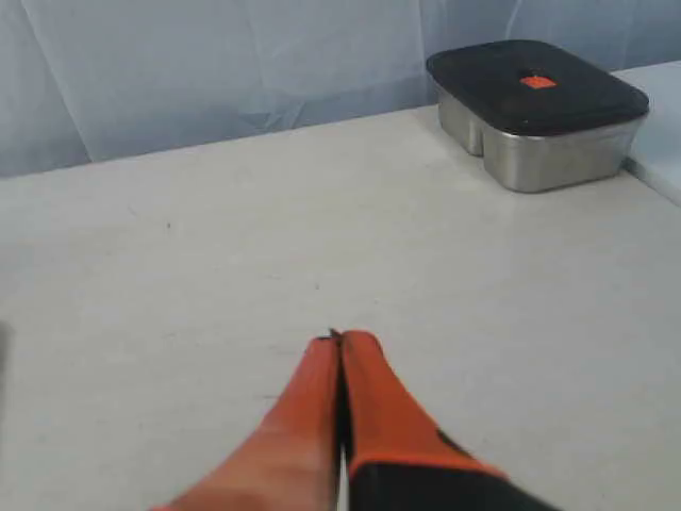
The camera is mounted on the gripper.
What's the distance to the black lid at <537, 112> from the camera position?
461mm
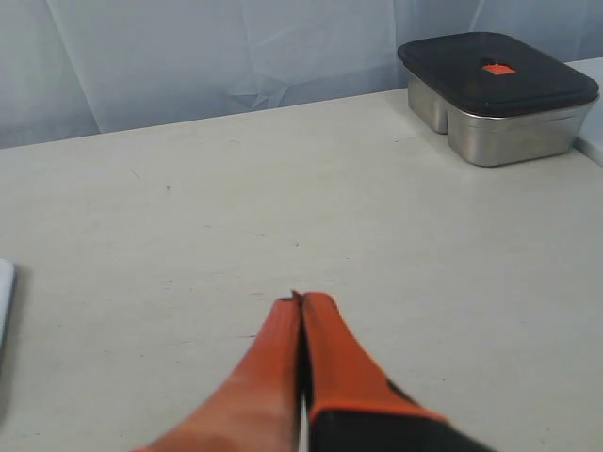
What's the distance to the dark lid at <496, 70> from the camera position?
508mm
